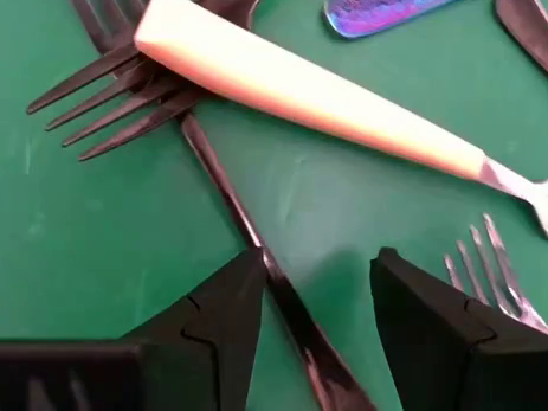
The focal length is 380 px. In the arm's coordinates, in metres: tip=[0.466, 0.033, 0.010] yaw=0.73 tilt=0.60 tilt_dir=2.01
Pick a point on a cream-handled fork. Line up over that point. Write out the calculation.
Cream-handled fork: pixel (309, 97)
Where the gripper would land: (308, 266)
Error right in the image: about -0.005 m
Error up in the image: about 0.044 m
Image right, in the arm's axes = (cos(yaw), sin(yaw)) = (cos(0.73), sin(0.73)) = (0.745, 0.667)
Image up, in the arm's axes = (-sin(yaw), cos(yaw)) = (-0.667, 0.745)
Move = error right * image right + error up * image up = -0.005 * (0.745, 0.667) + 0.044 * (-0.667, 0.745) = (-0.033, 0.029) m
New position = tip + move = (0.466, 0.033) + (-0.033, 0.029) = (0.433, 0.062) m
Distance to move = sqrt((-0.033)^2 + 0.029^2) = 0.044 m
Lined up before the move (within 0.02 m)? 0.044 >= 0.02, so no
